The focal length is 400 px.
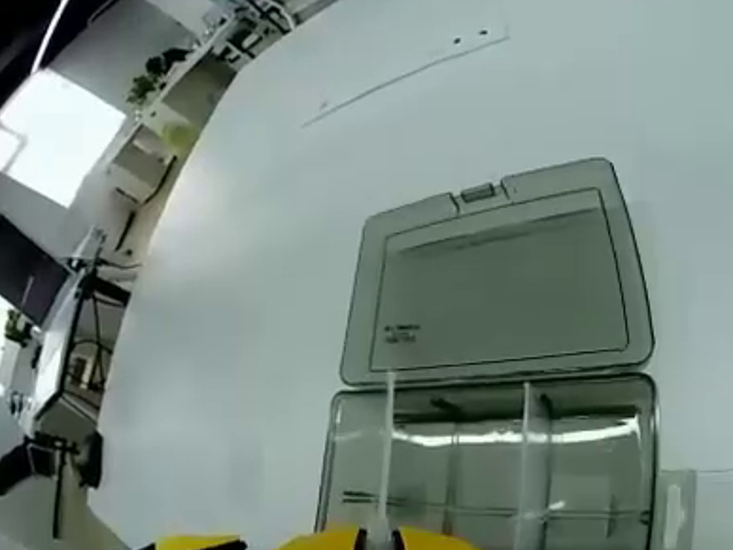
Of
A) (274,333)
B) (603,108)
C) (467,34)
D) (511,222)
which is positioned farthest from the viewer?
(467,34)

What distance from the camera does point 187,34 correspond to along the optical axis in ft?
15.749

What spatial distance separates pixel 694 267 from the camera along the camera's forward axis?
0.164 metres

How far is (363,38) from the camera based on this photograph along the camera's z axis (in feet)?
1.922

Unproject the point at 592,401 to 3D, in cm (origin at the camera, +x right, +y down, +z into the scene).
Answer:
(10.8, 5.6, 16.1)

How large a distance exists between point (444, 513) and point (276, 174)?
0.439 meters

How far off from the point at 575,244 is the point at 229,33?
4420 millimetres

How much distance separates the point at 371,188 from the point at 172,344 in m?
0.327

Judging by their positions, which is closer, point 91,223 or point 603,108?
point 603,108

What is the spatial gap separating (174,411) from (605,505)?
1.420ft

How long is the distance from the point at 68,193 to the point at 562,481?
5.056 m

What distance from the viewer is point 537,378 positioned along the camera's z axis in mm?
155

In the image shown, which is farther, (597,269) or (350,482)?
(350,482)

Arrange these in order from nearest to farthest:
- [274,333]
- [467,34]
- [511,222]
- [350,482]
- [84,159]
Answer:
[350,482] → [511,222] → [274,333] → [467,34] → [84,159]

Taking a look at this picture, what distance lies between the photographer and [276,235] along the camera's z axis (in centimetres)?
42.6

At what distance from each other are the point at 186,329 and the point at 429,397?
14.95 inches

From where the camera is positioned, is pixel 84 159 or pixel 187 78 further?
pixel 84 159

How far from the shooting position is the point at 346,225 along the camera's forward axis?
355mm

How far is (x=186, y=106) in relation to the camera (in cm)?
338.8

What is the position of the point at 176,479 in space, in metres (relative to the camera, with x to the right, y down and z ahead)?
(-0.205, 0.208, 0.348)

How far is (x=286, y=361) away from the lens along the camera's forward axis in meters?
0.320

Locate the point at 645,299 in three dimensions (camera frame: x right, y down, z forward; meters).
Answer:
(0.120, 0.005, 0.142)

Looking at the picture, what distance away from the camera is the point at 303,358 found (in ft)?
1.017
